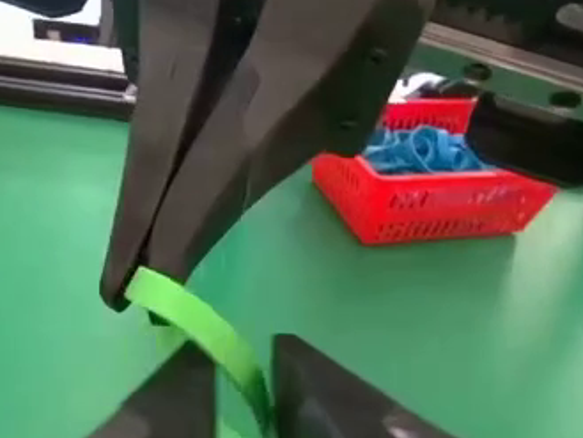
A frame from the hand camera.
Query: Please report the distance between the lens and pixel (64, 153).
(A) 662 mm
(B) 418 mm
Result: (B)
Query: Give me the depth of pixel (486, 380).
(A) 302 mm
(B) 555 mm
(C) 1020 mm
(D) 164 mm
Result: (A)
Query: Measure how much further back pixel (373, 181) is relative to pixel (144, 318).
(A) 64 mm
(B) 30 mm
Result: (A)
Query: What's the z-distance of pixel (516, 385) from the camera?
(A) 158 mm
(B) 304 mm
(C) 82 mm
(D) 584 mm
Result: (B)
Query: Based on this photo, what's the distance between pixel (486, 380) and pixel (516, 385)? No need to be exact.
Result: 15 mm.
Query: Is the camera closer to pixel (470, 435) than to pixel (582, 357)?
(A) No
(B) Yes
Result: (B)
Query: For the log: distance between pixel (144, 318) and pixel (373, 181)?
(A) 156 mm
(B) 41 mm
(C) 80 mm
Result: (A)
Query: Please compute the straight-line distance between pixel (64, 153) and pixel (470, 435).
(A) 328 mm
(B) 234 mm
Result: (A)
